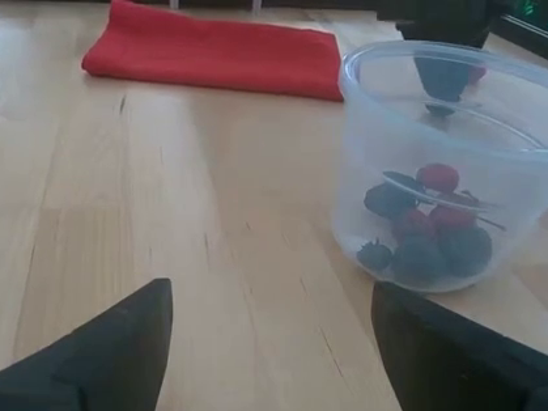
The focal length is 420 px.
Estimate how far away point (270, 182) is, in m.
0.267
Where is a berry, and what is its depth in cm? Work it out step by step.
Position in the image: (466, 246)
Edge pixels: (444, 255), (492, 248)
Span in the image = √((492 − 444)² + (255 − 248)²) = 49 px
Physical span ≈ 2.0 cm
Distance = focal length × physical span ÷ span in the image = 420 × 2.0 ÷ 49 = 17.1 cm
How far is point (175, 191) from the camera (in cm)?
25.2
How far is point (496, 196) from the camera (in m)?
0.158
